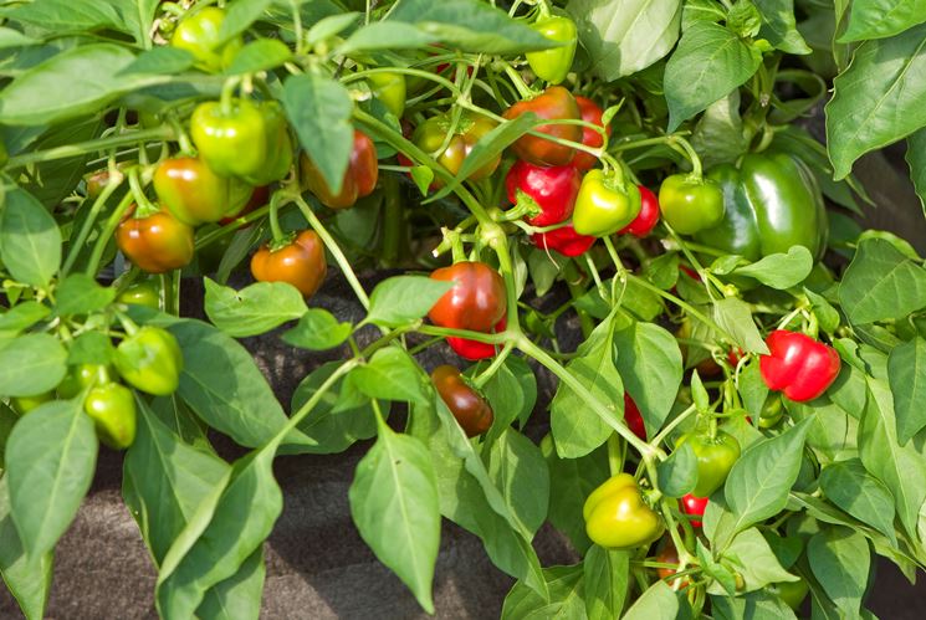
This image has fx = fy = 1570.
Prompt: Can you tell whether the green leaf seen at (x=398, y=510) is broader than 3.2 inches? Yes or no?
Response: no

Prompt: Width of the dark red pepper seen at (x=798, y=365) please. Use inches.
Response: I'd estimate 1.6 inches.

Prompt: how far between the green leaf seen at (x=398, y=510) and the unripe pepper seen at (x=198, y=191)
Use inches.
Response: About 6.4 inches apart.

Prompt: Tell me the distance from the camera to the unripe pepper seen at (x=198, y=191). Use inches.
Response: Looks like 26.5 inches.

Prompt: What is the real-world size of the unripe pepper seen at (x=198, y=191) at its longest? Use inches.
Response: It's about 1.6 inches long.

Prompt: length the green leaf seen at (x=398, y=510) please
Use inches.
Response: around 3.1 inches

